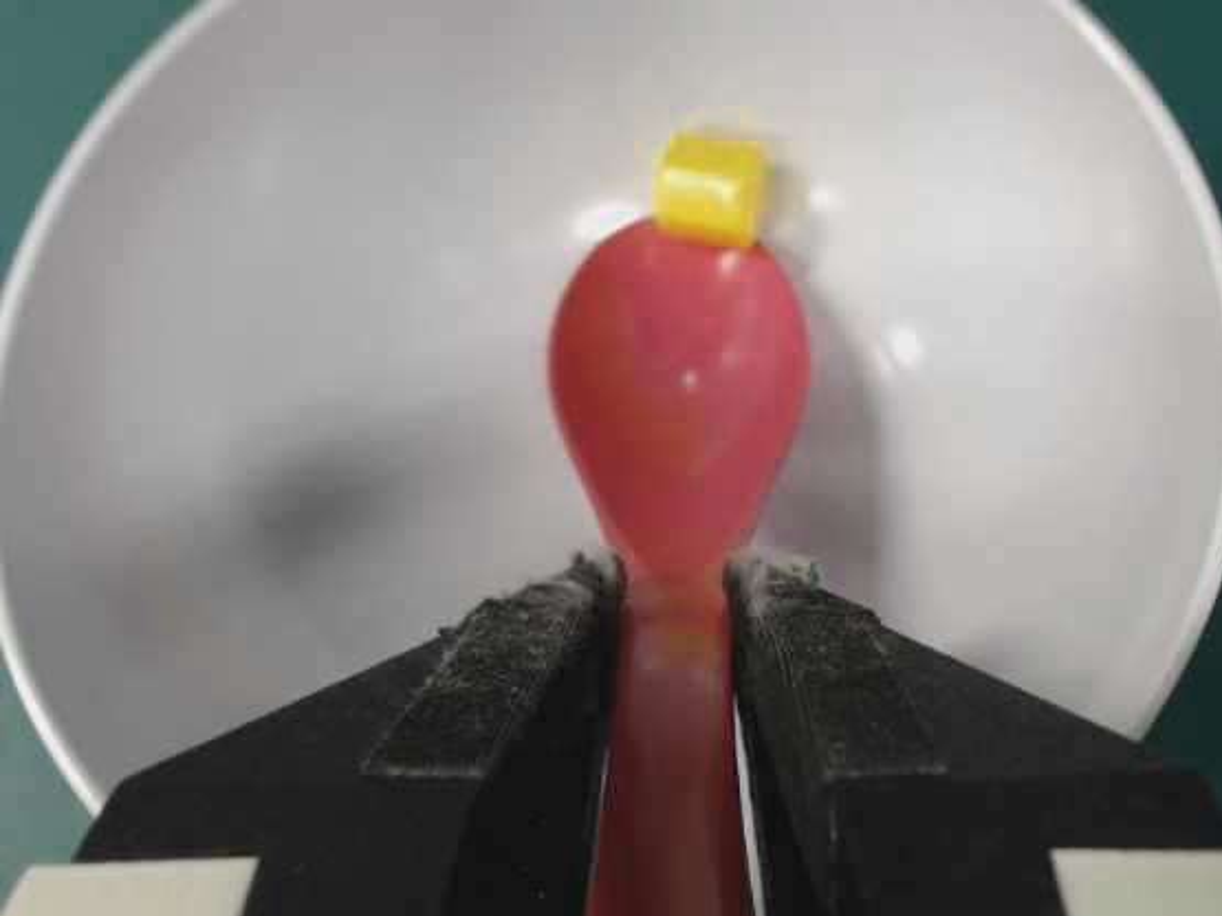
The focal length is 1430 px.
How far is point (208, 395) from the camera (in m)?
0.205
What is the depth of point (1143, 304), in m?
0.180
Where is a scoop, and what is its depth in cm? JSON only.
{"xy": [679, 421], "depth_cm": 19.1}
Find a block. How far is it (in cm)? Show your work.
Pixel: (710, 186)
Endpoints: (700, 240), (725, 135)
Apparent size = √((725 − 700)² + (240 − 135)²) = 108 px
True size ≈ 1.6 cm
Depth = focal length × true size / apparent size = 1430 × 1.6 / 108 = 21.2 cm
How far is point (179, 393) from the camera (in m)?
0.201
